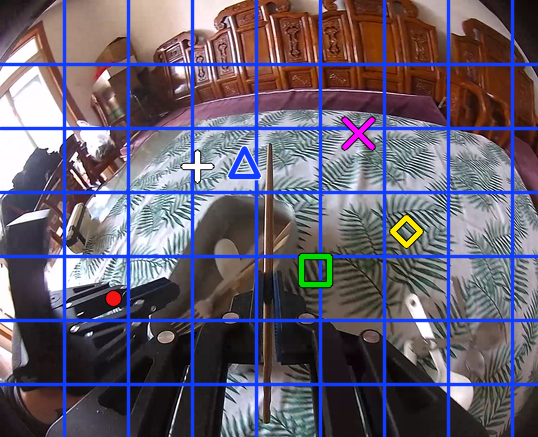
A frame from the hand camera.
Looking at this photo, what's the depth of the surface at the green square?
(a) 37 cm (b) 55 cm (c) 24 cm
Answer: (c)
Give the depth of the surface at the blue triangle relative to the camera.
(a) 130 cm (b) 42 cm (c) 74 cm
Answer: (b)
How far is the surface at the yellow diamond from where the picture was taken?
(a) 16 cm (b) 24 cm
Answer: (b)
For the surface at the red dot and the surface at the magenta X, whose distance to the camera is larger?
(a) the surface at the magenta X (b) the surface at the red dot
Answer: (a)
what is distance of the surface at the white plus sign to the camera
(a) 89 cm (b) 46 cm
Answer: (b)
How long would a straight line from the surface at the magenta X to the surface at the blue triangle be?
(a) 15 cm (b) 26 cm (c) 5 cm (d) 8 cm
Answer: (b)
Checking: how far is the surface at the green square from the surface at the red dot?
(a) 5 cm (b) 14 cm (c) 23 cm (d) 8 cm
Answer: (c)
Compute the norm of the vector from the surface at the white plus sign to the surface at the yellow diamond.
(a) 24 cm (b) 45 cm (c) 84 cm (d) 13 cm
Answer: (b)
